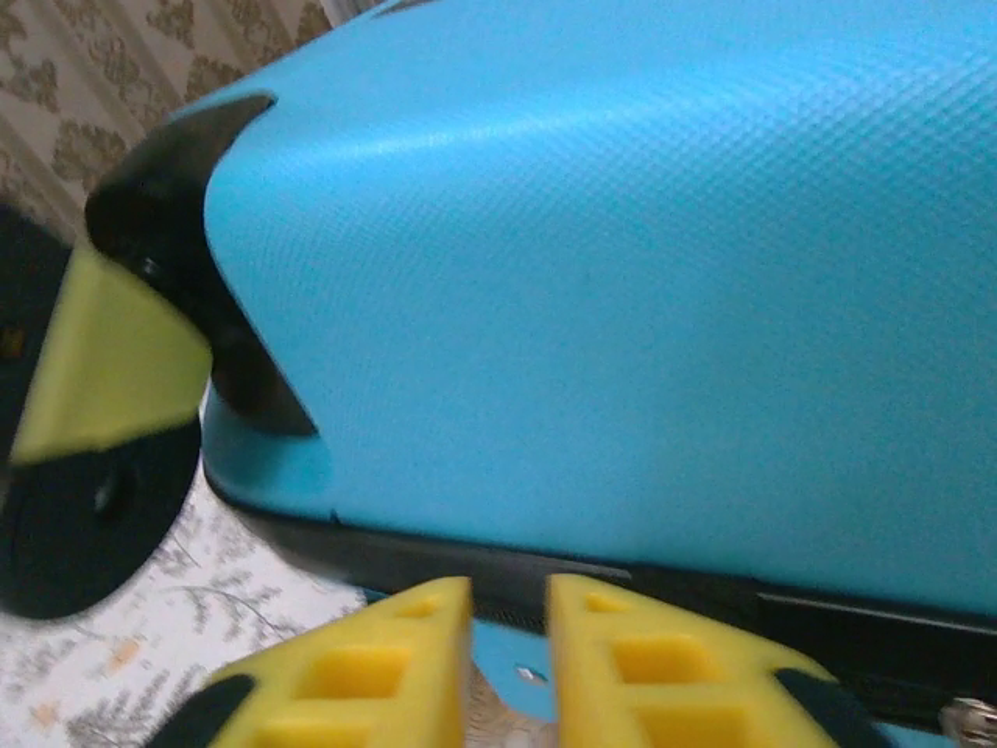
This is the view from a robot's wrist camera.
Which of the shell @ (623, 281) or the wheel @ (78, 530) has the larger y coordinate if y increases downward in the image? the wheel
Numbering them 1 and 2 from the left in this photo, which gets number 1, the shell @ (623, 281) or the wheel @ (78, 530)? the wheel
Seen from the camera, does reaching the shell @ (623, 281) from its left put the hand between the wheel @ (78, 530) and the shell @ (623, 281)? yes
